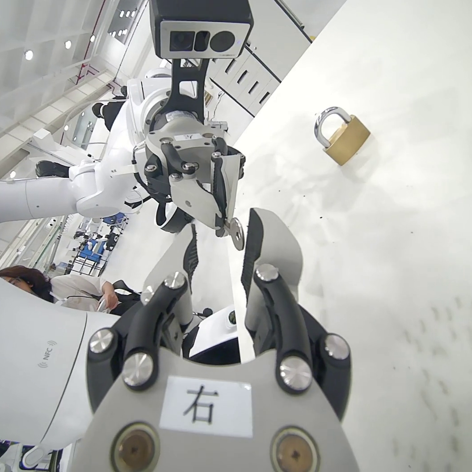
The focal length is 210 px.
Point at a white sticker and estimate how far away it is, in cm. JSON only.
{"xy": [196, 405], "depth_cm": 4.9}
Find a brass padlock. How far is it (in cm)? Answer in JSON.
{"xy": [347, 140], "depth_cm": 22.3}
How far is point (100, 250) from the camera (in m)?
4.87
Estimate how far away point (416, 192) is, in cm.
16.4
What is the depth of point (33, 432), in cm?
26.6
